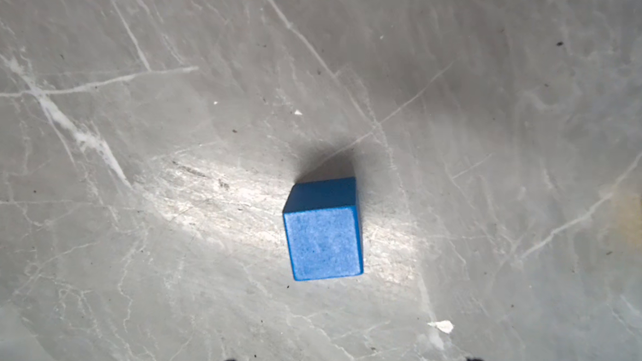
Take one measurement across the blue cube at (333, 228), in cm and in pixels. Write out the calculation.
Actual size ≈ 2.9 cm
Endpoints: (286, 232), (359, 226)
Apparent size = sqrt((359 - 286)^2 + (232 - 226)^2) = 73 px
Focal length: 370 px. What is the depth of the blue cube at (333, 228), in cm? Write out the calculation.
Distance from the camera = focal length * actual size / apparent size = 370 * 2.9 / 73 = 14.7 cm
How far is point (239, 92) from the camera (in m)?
0.160
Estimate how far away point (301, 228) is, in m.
0.147
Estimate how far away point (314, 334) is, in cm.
19.7
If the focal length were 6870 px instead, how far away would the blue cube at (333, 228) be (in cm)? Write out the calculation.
Distance from the camera = focal length * actual size / apparent size = 6870 * 2.9 / 73 = 272.9 cm
